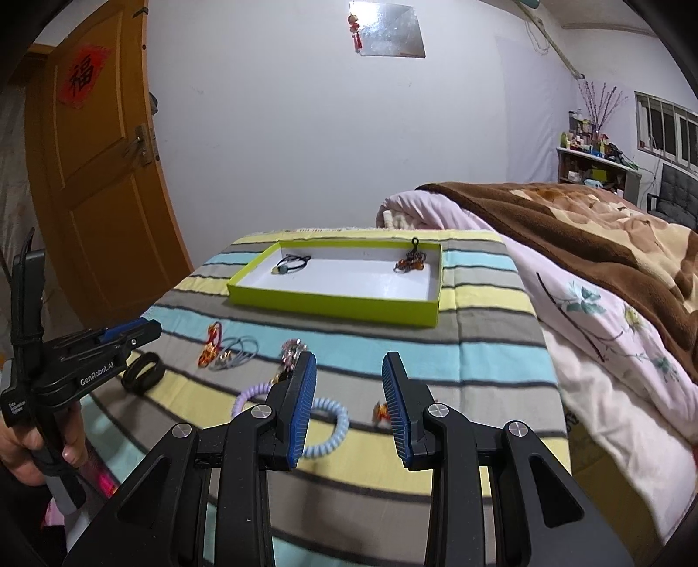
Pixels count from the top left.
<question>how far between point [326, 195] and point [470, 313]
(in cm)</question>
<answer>Approx. 123.4 cm.</answer>
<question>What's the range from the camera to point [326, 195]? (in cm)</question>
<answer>Approx. 135.9 cm.</answer>
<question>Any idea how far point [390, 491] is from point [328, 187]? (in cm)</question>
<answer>Approx. 138.6 cm.</answer>
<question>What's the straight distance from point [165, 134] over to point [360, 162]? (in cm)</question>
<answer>Approx. 106.1 cm.</answer>
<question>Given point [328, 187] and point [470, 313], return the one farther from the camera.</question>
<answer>Point [328, 187].</answer>
